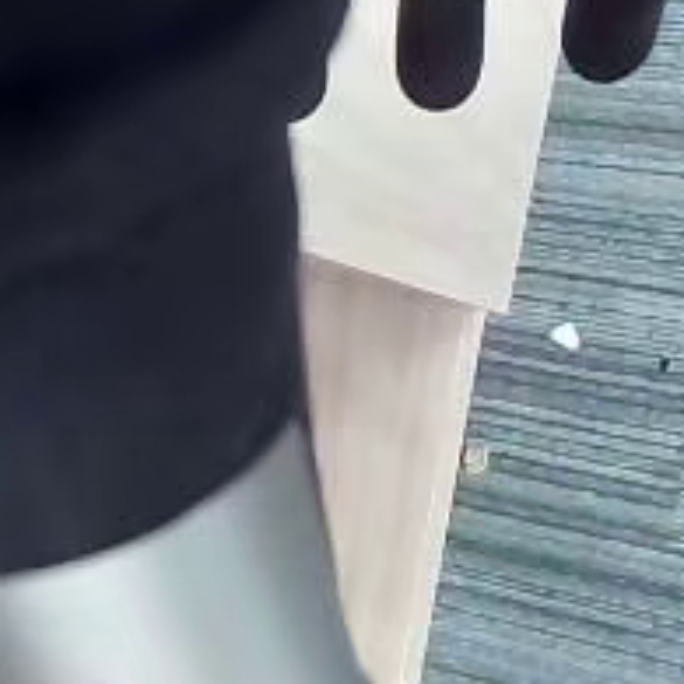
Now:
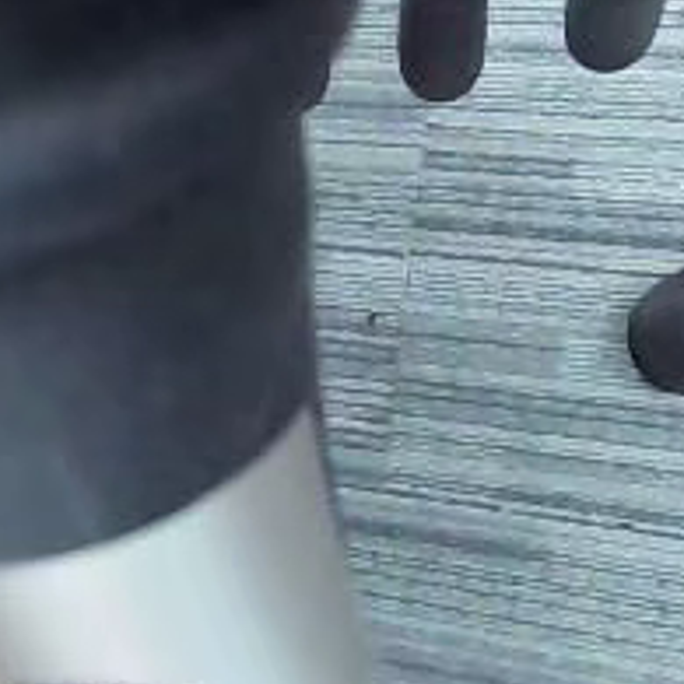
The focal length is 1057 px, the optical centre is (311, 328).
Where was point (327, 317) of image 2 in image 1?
[624, 359]
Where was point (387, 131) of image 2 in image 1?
out of view
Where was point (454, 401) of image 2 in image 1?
out of view
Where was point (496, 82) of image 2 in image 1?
out of view
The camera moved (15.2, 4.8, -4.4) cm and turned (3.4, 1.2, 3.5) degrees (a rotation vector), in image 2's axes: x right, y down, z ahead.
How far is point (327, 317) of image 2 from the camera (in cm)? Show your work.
Same point in image 1: (624, 359)
Lens distortion: small
Corrected for the turn = (624, 359) rotated by (-3.4, -1.2, -3.5) degrees = (604, 403)
Disparity in x = 604 - 327 = 277 px
Pixels from centre = 604 - 311 = 293 px
Depth = (focal length · move right - pixels from centre · move ahead) / disparity = (1057 · 15.2 - 293 · (-4.4)) / 277 = (16066.4 - (-1289.2)) / 277 = 17355.6 / 277 = 62.7 cm
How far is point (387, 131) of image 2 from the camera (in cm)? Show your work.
Same point in image 1: out of view, so can't triangulate
Depth by eye ≈ 62.1 cm
